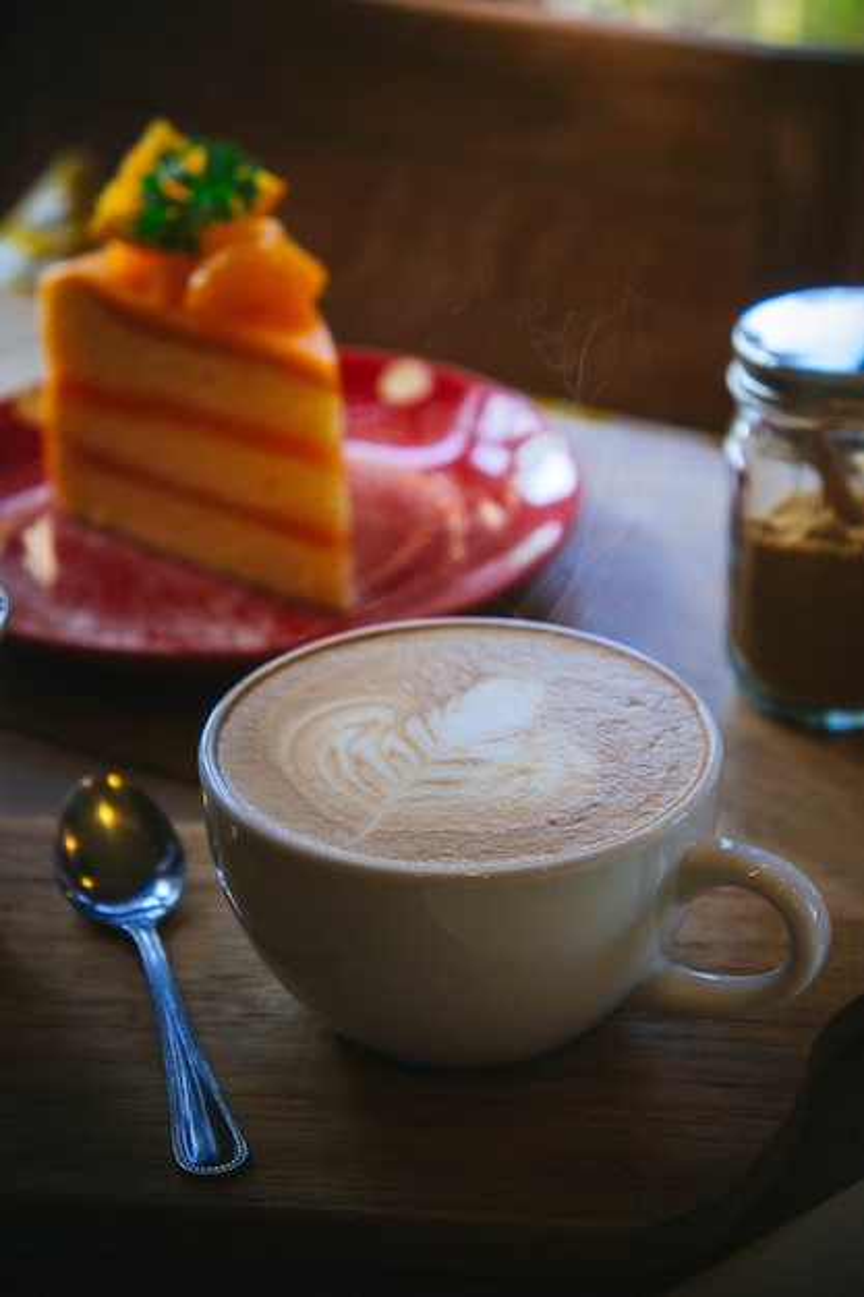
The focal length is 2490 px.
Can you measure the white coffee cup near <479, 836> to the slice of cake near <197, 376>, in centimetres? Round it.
37

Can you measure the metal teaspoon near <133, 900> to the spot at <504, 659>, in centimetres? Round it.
9

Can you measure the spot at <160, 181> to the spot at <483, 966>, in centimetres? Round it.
37

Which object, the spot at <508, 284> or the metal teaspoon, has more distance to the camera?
spot at <508, 284>

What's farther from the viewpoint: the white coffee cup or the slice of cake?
slice of cake

